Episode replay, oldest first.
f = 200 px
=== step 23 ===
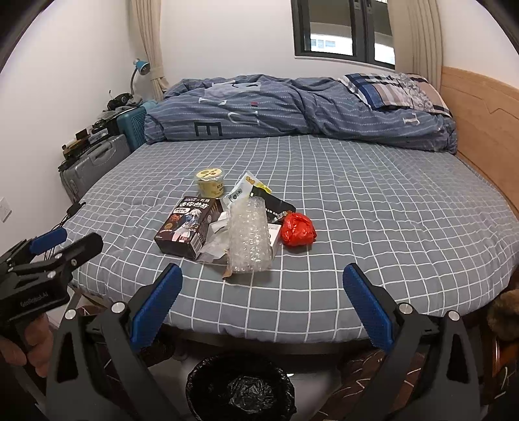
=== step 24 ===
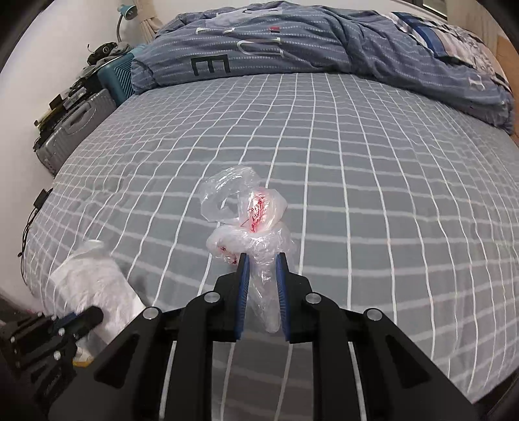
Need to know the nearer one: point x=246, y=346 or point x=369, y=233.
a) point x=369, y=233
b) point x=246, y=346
b
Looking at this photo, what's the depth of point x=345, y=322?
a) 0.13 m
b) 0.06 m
b
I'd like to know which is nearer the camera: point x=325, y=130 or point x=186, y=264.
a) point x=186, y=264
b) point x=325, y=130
a
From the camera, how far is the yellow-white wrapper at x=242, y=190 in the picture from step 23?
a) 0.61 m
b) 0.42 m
b
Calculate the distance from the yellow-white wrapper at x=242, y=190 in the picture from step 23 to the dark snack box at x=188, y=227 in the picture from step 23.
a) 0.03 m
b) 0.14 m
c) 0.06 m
b
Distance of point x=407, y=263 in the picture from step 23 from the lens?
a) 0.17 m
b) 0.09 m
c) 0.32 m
c
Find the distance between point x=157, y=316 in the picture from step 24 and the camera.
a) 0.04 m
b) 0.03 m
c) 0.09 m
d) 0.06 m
d
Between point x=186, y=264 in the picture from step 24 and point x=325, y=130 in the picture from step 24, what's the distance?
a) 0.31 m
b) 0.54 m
a
